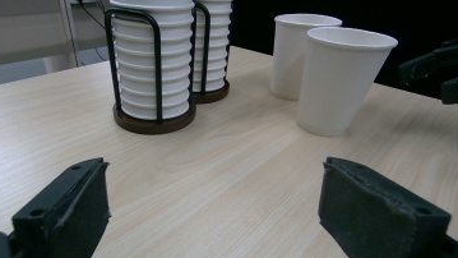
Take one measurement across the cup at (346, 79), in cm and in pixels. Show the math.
Physical span ≈ 12.6 cm
Edges: (339, 135), (354, 29)
Span in the image = sqrt((354 - 339)^2 + (135 - 29)^2) = 107 px
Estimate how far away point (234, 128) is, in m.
0.342
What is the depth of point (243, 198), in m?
0.242
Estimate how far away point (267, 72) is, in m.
0.515
